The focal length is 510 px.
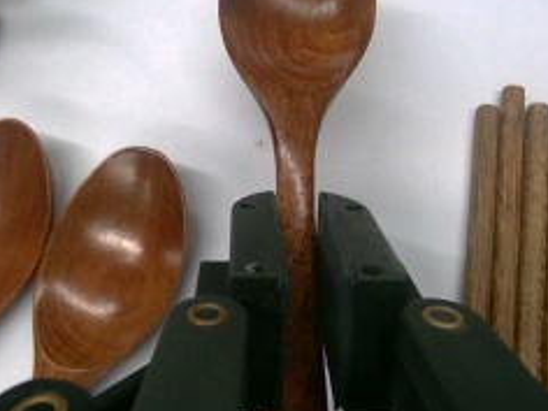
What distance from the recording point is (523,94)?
17.0cm

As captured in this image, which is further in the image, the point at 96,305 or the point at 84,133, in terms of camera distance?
the point at 84,133

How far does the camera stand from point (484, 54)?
0.18m

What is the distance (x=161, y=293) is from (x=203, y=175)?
0.04 m

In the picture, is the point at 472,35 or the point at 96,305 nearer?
the point at 96,305

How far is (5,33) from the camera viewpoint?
19.3cm

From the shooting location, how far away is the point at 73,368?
133 millimetres

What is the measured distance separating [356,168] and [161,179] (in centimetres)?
6.3

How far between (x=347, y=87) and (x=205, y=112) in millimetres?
51

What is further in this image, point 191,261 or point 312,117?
point 191,261

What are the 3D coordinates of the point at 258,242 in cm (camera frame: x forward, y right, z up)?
(8.5, -0.3, -0.6)

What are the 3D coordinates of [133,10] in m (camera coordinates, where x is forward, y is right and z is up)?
(0.196, -0.056, 0.078)

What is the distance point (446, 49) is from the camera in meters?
0.18

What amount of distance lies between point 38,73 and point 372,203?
0.13 metres

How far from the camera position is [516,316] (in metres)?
0.14

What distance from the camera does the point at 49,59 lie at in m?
0.19

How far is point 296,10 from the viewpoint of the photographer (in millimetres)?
113

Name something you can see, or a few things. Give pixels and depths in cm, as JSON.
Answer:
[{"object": "brown wooden spoon", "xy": [296, 56], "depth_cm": 11.3}]
